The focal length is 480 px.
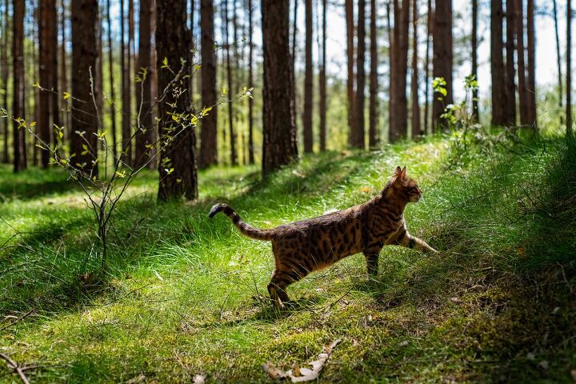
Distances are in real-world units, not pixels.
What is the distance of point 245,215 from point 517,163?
11.2 ft

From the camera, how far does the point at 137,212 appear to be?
23.7ft

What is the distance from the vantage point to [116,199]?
16.8ft

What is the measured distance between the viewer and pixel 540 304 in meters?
3.25

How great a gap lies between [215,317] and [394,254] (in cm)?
184

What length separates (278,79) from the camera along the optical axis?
31.7 ft

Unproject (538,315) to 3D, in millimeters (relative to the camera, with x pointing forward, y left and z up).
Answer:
(3166, -1639, -808)

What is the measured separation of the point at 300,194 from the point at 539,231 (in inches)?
157

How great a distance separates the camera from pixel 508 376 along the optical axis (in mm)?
2777

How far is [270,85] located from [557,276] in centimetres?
722

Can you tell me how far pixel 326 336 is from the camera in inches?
144

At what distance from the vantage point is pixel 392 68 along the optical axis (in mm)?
22625

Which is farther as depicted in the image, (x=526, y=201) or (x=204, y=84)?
(x=204, y=84)

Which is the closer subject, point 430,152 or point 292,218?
point 292,218

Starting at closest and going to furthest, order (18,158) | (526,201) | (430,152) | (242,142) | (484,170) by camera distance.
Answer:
(526,201) → (484,170) → (430,152) → (18,158) → (242,142)

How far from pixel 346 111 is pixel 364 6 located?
30102mm

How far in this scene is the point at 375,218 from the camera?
4.48m

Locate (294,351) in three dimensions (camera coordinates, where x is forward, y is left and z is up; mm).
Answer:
(3521, -49, -1160)

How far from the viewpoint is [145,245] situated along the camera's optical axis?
5.68 metres

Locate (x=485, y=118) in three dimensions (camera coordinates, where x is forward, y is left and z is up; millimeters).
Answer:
(18766, -7637, 2835)

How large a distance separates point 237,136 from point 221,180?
26.1 m

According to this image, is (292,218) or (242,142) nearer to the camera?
(292,218)

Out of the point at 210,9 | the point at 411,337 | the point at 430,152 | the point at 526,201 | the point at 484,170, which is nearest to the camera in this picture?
the point at 411,337
